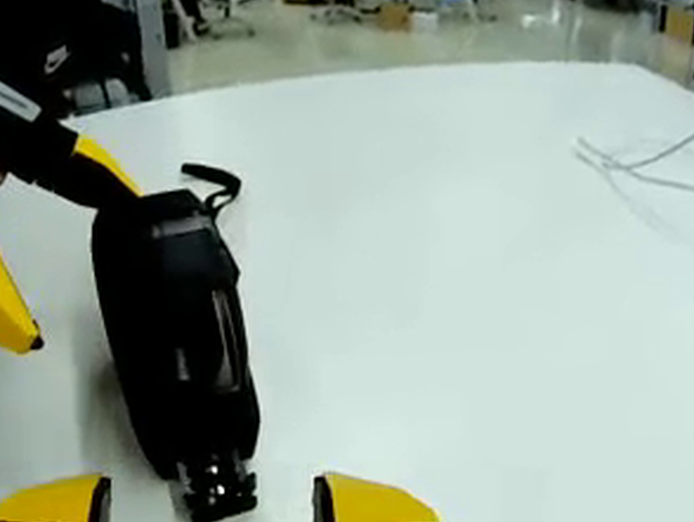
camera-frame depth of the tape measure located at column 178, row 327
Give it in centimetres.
About 15.5 cm from the camera.
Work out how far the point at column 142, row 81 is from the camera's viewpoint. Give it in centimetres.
About 99.0 cm.
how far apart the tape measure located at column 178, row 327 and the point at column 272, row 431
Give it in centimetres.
Close to 6.8 cm.
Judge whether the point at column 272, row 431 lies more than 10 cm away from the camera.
yes
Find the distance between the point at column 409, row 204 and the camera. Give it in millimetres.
Estimated at 340 mm.
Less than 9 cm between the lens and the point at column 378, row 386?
no
